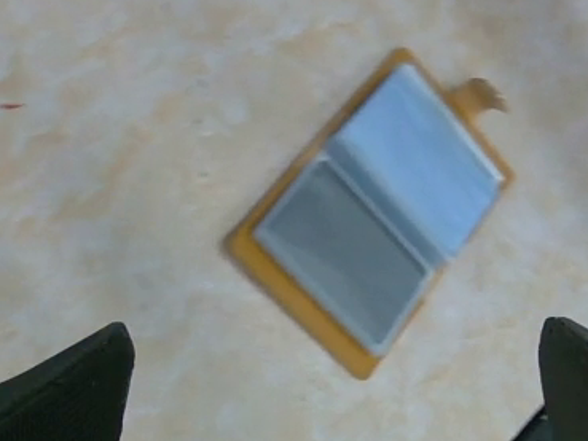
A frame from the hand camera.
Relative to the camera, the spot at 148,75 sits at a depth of 330 millimetres.
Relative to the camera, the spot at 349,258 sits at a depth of 352 millimetres.
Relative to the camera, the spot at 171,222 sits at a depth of 327 millimetres.
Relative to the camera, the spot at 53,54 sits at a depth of 314 millimetres.
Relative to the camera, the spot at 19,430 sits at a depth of 97 millimetres.
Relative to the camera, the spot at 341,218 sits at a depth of 353 millimetres.
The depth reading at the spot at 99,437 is 127 millimetres.
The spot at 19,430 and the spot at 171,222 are 232 millimetres apart.
